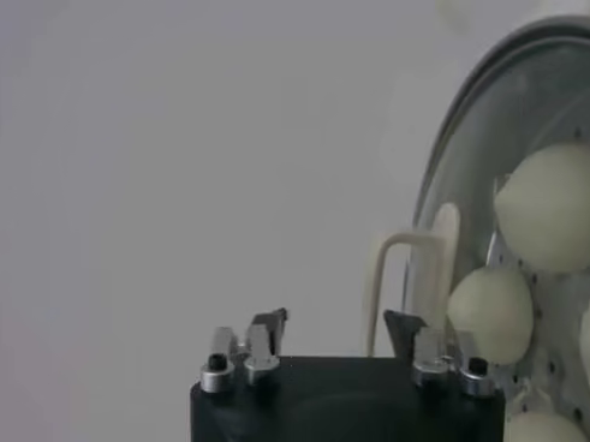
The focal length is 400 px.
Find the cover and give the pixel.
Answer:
[463,156]

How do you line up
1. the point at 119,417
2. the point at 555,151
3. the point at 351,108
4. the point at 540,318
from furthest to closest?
the point at 119,417, the point at 351,108, the point at 540,318, the point at 555,151

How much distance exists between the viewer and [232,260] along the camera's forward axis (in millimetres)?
513

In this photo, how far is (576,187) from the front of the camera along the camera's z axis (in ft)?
0.67

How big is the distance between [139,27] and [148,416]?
50.1 cm

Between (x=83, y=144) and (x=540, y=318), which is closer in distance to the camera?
(x=540, y=318)

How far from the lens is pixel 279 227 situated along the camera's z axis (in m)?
0.51

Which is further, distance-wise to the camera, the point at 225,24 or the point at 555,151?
the point at 225,24

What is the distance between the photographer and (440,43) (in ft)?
1.58

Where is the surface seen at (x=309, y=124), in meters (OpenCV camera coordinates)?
(0.019, -0.120, 0.494)

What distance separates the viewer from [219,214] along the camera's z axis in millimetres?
507

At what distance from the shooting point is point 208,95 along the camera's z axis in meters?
0.50

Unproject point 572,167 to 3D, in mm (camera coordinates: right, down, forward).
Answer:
(156, -30, 211)

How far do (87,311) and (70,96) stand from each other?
0.902ft

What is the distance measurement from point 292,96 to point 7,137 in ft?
1.20

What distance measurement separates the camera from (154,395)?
20.78 inches

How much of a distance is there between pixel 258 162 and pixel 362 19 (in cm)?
22.1

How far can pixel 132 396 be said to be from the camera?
0.53m
